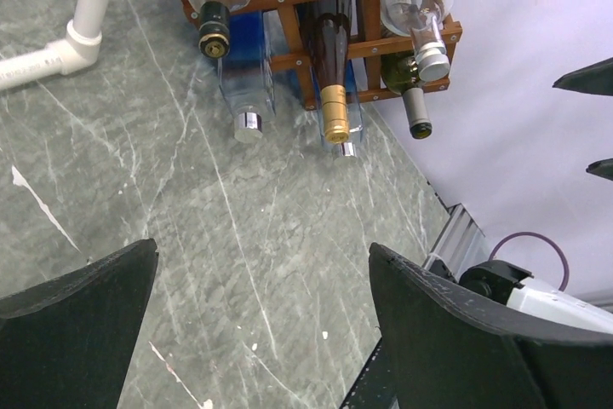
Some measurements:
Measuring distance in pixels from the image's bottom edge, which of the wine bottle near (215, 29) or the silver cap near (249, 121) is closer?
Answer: the silver cap
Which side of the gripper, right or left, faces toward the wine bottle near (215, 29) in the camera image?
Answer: left
